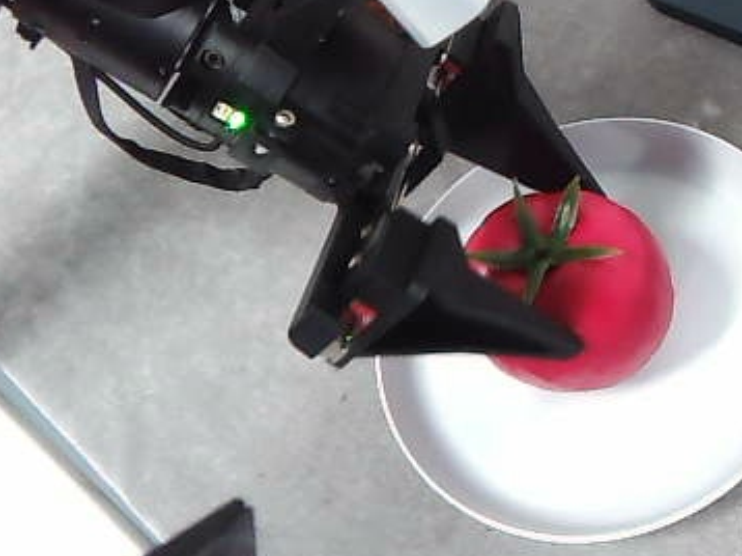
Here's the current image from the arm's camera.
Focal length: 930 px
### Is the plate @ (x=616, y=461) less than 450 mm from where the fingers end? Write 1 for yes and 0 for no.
1

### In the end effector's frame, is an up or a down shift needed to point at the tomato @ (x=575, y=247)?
Down.

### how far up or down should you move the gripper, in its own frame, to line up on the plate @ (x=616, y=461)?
Down: 117 mm.

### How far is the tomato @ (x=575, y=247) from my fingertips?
About 214 mm.

